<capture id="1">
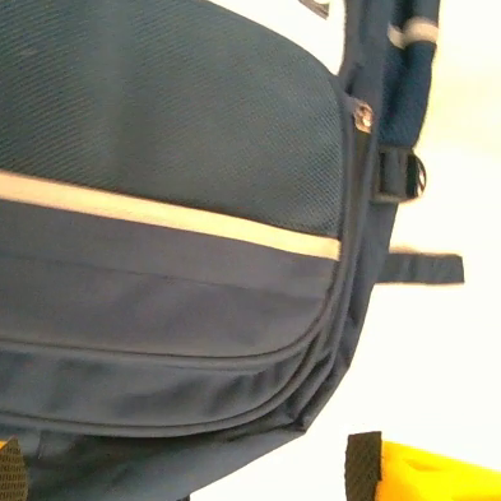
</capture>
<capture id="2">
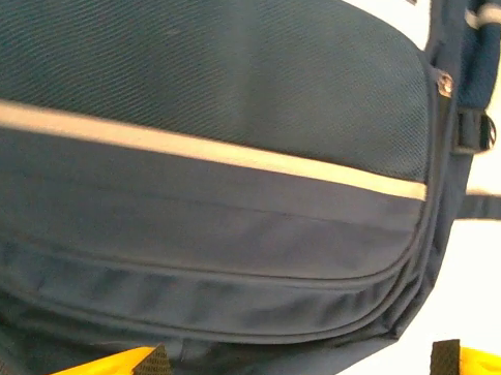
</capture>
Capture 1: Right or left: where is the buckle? right
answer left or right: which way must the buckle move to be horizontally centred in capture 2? left
